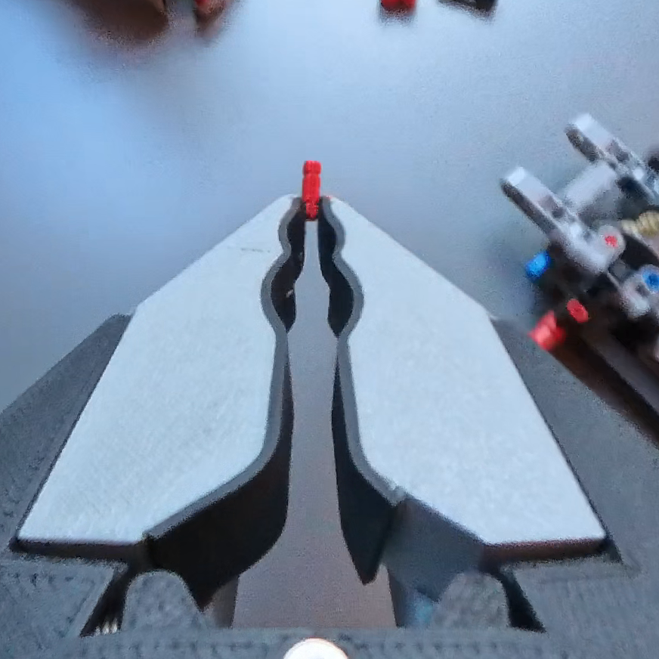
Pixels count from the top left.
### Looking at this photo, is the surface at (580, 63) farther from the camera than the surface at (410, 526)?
Yes

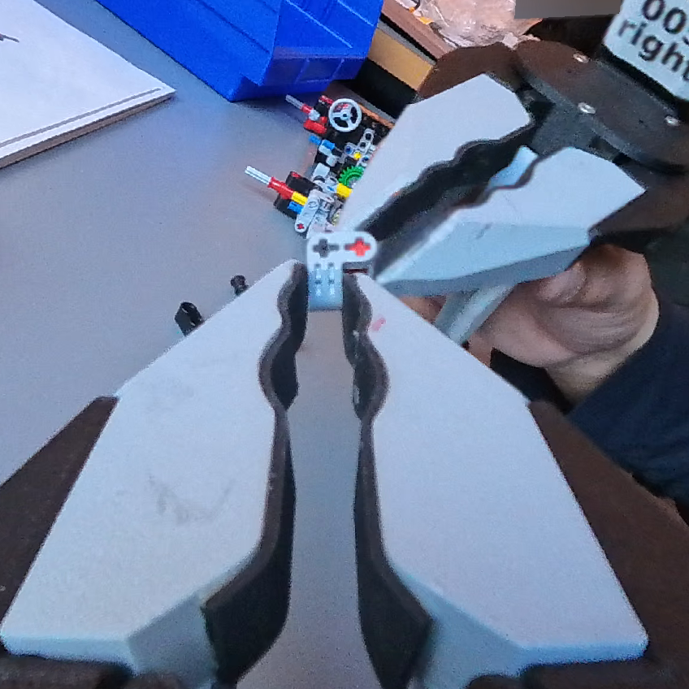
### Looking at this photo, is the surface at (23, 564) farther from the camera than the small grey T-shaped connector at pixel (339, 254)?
No

